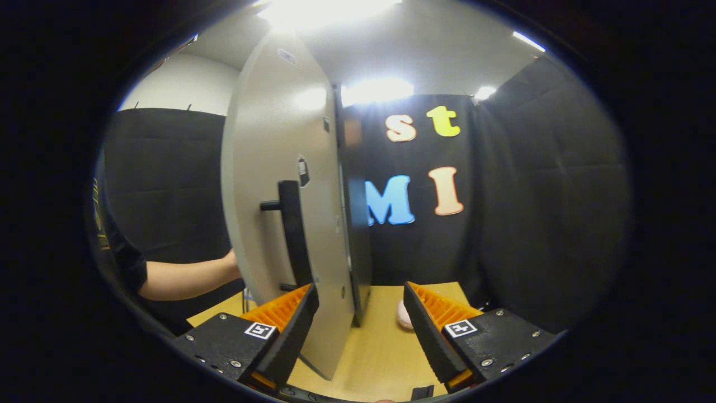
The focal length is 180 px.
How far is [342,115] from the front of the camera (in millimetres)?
425

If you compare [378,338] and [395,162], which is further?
[395,162]

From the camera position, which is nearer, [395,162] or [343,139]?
[343,139]

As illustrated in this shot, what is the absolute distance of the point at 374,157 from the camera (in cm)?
105.5

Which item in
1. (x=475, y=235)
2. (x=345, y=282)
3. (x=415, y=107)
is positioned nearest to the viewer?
(x=345, y=282)

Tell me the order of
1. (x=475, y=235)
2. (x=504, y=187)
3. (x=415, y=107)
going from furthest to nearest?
1. (x=415, y=107)
2. (x=475, y=235)
3. (x=504, y=187)

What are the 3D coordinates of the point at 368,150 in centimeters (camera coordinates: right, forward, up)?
(5.7, 107.0, 39.2)

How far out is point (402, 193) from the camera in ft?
3.252

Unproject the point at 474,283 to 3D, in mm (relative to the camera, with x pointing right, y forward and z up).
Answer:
(706, 835, -539)

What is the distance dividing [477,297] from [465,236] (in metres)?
0.498

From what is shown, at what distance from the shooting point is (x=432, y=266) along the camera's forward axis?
2.991 feet

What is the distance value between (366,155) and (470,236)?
2.710 ft

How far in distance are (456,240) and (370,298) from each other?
0.587m

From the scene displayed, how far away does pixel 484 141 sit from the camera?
85.6 cm

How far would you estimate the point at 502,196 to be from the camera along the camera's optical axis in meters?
0.736

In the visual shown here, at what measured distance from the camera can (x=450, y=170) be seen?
37.37 inches

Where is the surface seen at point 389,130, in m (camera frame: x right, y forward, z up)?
(0.198, 1.065, 0.559)

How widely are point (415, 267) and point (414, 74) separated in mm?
1635

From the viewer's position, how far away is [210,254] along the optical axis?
2.242 feet

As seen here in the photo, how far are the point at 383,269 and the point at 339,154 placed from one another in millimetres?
796

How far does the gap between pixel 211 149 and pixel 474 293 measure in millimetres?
1764

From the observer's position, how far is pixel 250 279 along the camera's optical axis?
12.1 cm
